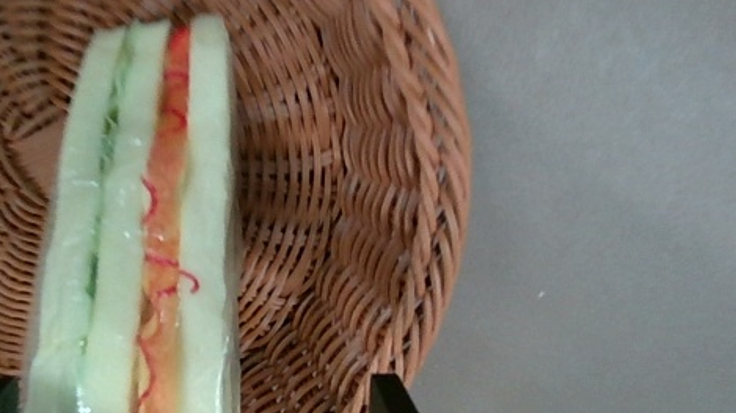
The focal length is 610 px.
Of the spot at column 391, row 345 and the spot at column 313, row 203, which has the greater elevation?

The spot at column 391, row 345

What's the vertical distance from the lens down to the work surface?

About 22.8 cm

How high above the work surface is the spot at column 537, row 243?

About 0.0 cm

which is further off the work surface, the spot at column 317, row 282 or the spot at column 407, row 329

The spot at column 407, row 329

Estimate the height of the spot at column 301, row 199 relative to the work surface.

About 1.6 cm

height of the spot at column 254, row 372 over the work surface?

About 2.7 cm

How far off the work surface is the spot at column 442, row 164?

About 5.1 cm

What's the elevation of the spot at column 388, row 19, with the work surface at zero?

About 4.9 cm

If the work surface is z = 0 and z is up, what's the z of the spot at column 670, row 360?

About 0.0 cm

